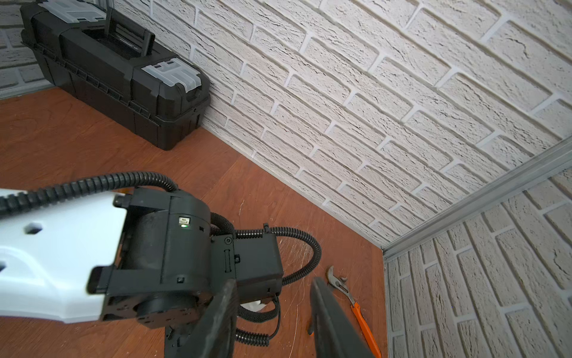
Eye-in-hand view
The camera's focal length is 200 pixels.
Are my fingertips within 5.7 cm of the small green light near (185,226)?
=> no
